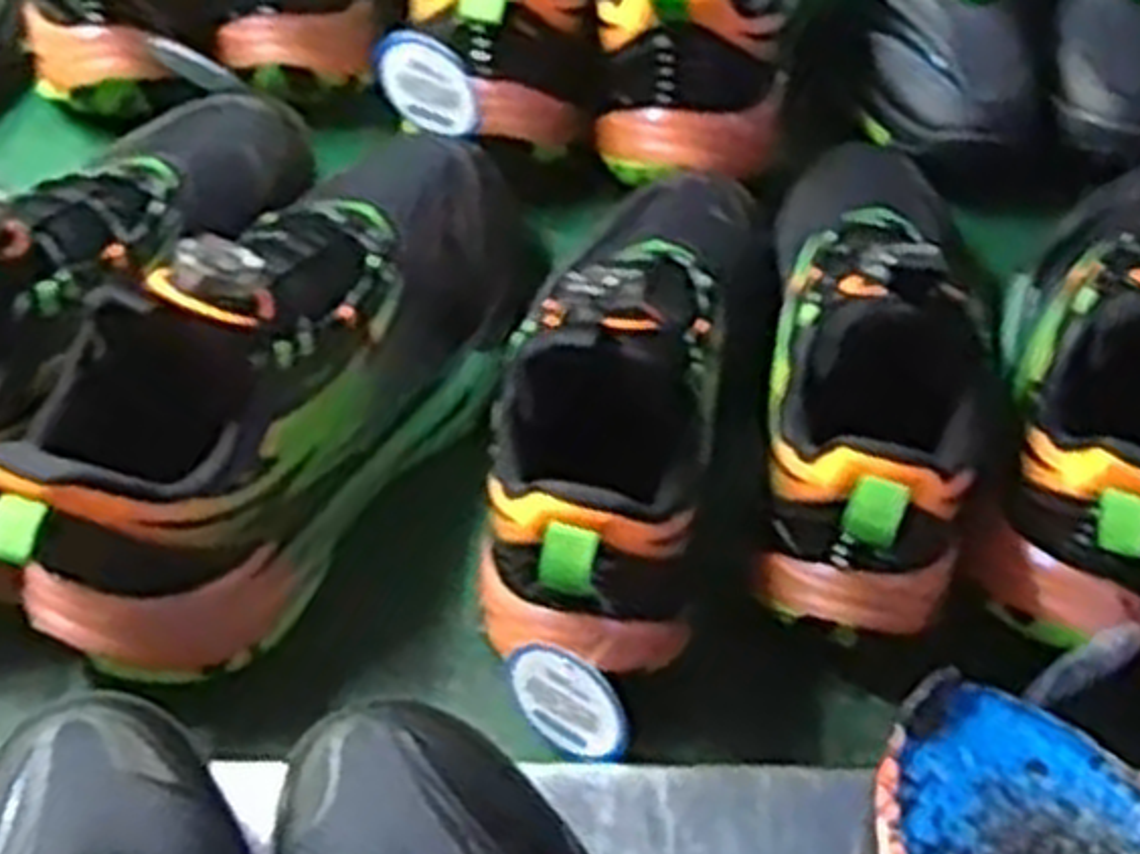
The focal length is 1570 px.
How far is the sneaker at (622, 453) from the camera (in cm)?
58.2
